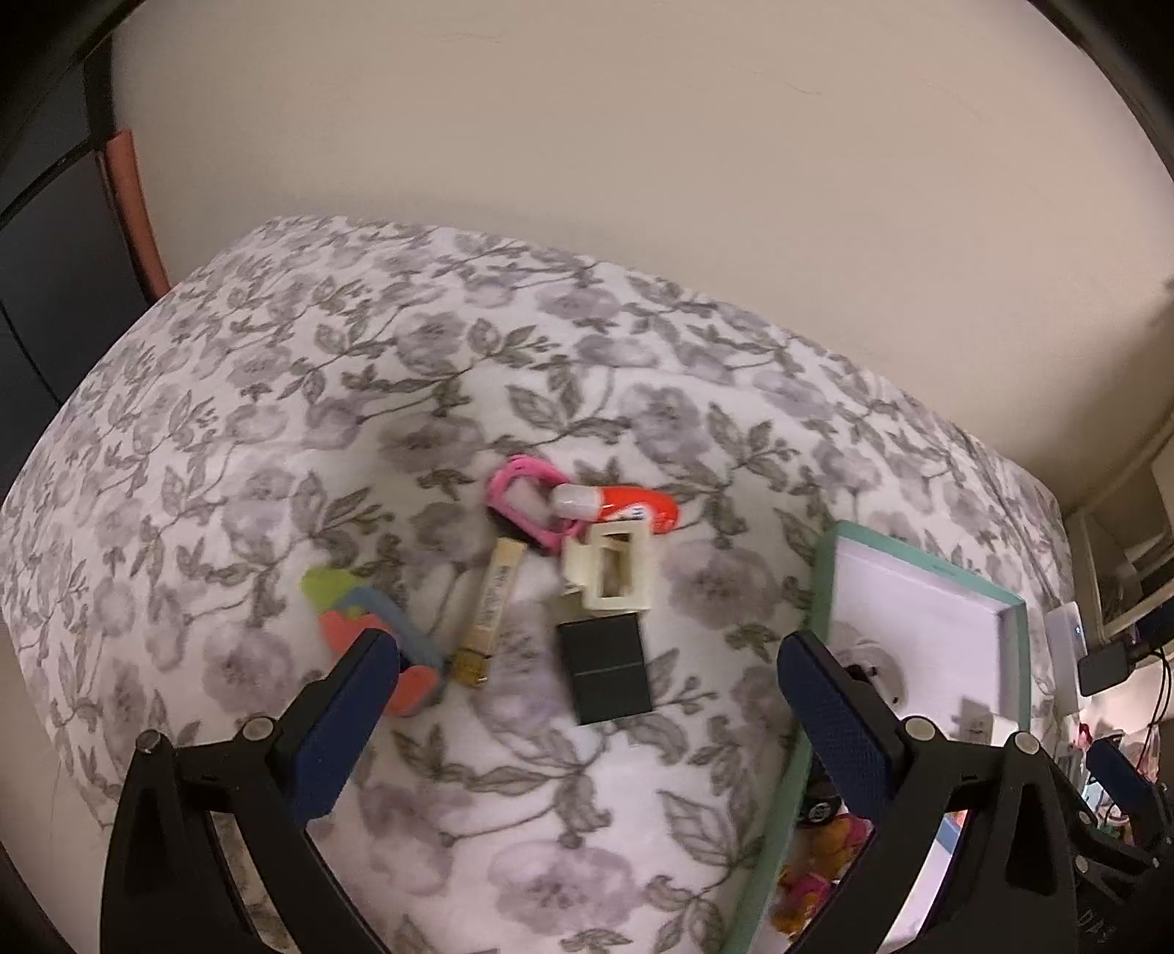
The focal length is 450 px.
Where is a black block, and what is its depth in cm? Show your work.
Pixel: (604, 668)
Endpoints: (563, 676), (646, 660)
Span in pixels = sqrt((646 - 563)**2 + (676 - 660)**2) = 85 px
Real span ~ 4.0 cm
Depth = focal length * real span / span in pixels = 450 * 4.0 / 85 = 21.2 cm
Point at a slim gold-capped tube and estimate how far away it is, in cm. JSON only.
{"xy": [487, 610], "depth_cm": 22.0}
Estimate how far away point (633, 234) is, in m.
0.419
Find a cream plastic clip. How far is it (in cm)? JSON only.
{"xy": [613, 569], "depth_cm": 23.6}
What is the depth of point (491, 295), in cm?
38.9
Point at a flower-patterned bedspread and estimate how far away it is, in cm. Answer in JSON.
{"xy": [601, 411], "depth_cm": 32.3}
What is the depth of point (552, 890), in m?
0.164
